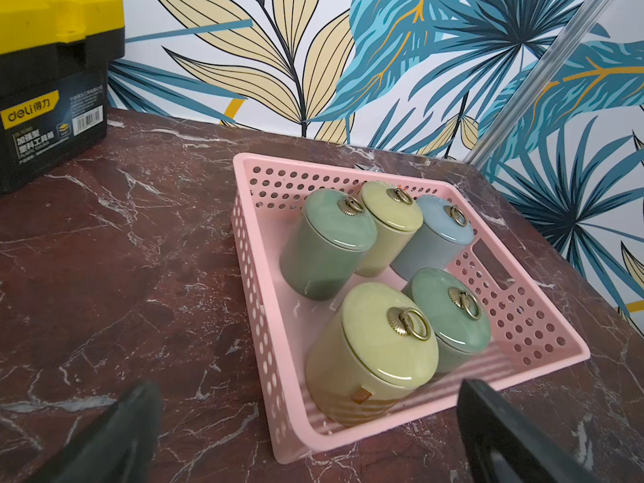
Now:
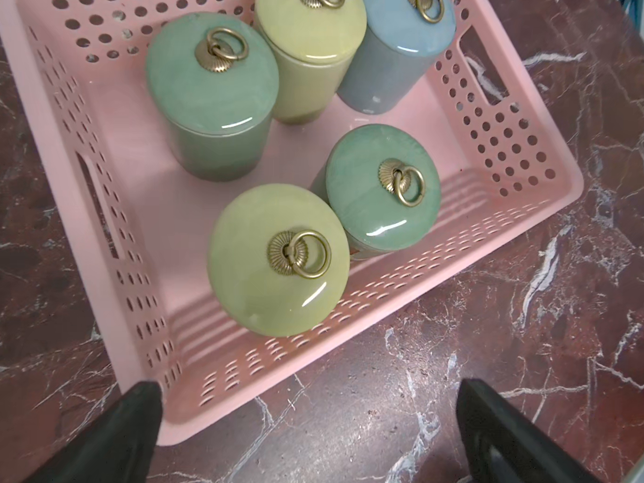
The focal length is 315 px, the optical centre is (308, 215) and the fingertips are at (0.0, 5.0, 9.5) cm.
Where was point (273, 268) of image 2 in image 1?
[392, 327]
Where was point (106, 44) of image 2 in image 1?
[271, 198]
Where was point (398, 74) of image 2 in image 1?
[438, 254]
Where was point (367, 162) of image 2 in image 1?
[439, 286]
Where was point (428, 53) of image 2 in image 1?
[460, 242]
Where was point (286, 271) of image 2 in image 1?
[401, 330]
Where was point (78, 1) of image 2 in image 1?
[265, 171]
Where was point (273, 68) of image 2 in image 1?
[374, 224]
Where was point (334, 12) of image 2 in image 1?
[407, 206]
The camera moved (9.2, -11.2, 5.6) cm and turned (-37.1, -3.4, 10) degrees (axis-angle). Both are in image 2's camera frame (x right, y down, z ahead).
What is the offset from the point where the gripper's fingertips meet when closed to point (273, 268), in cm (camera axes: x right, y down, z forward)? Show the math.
Same point in image 1: (392, 327)
Lens distortion: small
Without the rotation = (392, 327) rotated by (37.1, 3.4, -10) degrees = (413, 98)
Parallax in y = 98 - 268 = -170 px
Pixels from centre = 98 - 215 = -117 px
Depth = (focal length * move down - pixels from centre * move ahead) / parallax = (315 * (-11.2) - (-117) * 5.6) / (-170) = (-3528 - (-655.2)) / (-170) = -2872.8 / (-170) = 16.9 cm
Right of the camera ~ -1.8 cm
Down from the camera ~ 2.7 cm
Offset = (right, down, depth) - fingertips = (-1.8, 2.7, 16.9) - (0.0, 5.0, 9.5) = (-1.8, -2.3, 7.4) cm
Would the fingertips close on that exact spot? no
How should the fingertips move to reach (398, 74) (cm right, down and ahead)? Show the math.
Same point in image 1: (438, 254)
Lens distortion: small, but non-square pixels can throw off triangulation
Depth ~ 25.4 cm
Right of the camera ~ 7.3 cm
Down from the camera ~ -10.6 cm
Offset = (right, down, depth) - fingertips = (7.3, -10.6, 25.4) - (0.0, 5.0, 9.5) = (7.3, -15.6, 15.9) cm
Would the fingertips close on that exact spot? no
